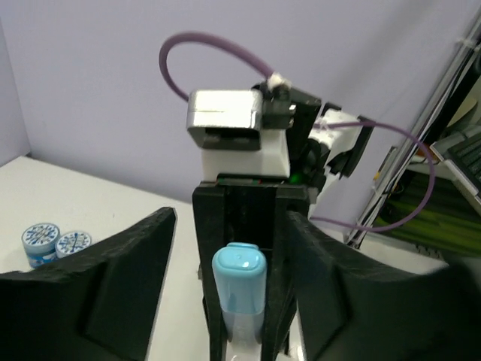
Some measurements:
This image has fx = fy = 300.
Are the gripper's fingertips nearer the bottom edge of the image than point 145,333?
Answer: no
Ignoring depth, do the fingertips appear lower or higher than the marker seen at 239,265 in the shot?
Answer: higher
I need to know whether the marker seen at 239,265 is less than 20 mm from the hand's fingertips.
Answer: no
